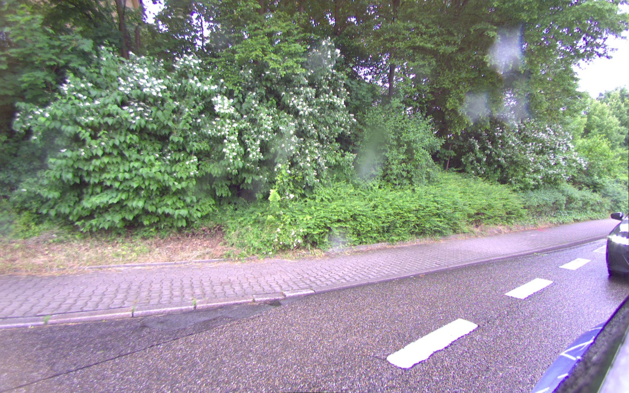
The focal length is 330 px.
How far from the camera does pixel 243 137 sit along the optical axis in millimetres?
6698

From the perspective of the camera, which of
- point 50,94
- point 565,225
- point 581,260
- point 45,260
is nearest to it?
point 45,260

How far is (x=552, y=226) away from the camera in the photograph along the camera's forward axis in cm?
1220

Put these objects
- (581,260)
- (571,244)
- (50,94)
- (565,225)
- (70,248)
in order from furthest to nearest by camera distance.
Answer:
(565,225) → (571,244) → (581,260) → (50,94) → (70,248)

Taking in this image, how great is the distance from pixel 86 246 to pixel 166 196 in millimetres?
1656

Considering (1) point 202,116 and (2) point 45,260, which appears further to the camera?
(1) point 202,116

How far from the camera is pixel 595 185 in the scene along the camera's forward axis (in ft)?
63.8

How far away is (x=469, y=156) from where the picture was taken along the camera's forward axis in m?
13.1

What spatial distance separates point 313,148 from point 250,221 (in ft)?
7.18

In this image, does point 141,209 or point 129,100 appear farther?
point 141,209

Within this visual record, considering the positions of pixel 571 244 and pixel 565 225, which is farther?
pixel 565 225

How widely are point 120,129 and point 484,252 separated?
8017 mm

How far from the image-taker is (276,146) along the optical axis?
6.87 metres

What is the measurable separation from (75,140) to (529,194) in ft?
46.6

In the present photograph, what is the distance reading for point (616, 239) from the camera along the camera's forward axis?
5828 millimetres

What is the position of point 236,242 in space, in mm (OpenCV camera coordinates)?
(-1515, 974, 6636)

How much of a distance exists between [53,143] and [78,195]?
1.11 metres

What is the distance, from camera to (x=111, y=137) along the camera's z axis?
5.85 metres

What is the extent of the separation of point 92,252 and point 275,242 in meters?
3.26

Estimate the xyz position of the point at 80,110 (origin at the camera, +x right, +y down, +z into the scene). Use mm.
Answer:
(-3921, -1343, 5536)

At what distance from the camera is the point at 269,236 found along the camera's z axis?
6620 mm

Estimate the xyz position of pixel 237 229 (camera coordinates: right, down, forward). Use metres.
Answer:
(-1.55, 0.75, 6.85)

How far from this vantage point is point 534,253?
793cm
